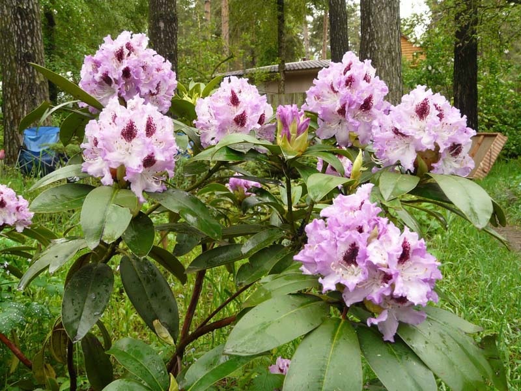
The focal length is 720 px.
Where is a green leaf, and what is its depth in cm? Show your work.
Position in the image: (275, 323)
Edges: (225, 348), (325, 302)
Size in pixels = sqrt((325 - 225)^2 + (348 - 302)^2) = 110 px
Physical size ≈ 11.7 cm
Distance = focal length * physical size / size in pixels = 720 * 11.7 / 110 = 76.6 cm
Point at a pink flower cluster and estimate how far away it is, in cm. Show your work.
Position in the image: (370, 260)
Edges: (320, 215), (424, 314)
Size in pixels = sqrt((424 - 320)^2 + (314 - 215)^2) = 144 px
Physical size ≈ 15.4 cm
Distance = focal length * physical size / size in pixels = 720 * 15.4 / 144 = 77.0 cm
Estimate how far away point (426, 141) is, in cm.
82.0
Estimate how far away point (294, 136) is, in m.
0.836
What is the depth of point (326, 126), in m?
0.865
